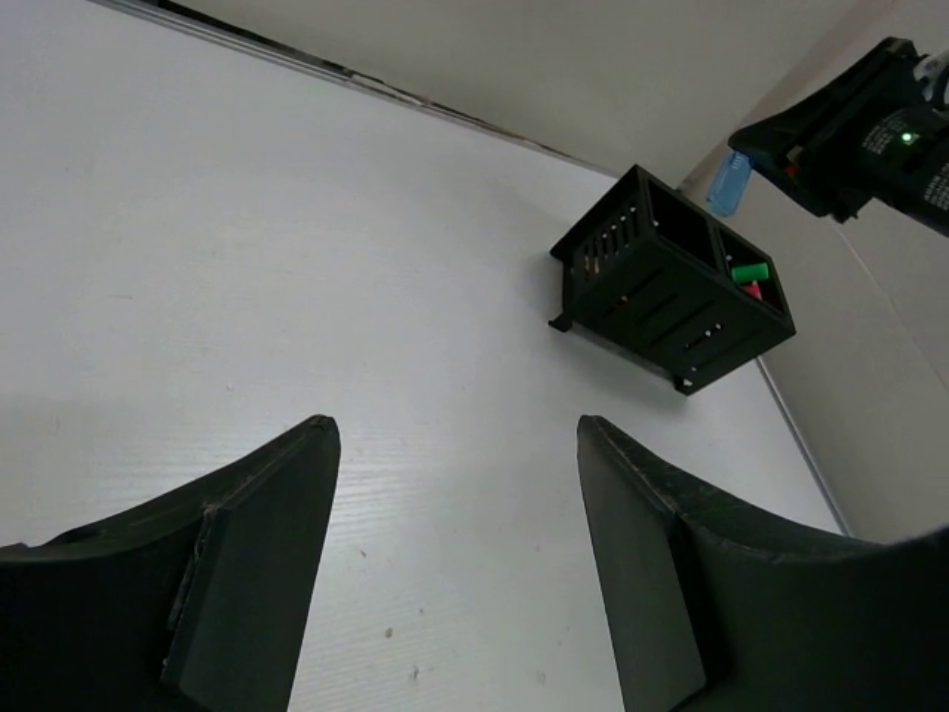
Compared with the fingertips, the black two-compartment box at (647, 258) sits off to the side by 14.4 cm to the right.
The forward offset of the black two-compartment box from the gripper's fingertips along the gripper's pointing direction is 28.2 cm.
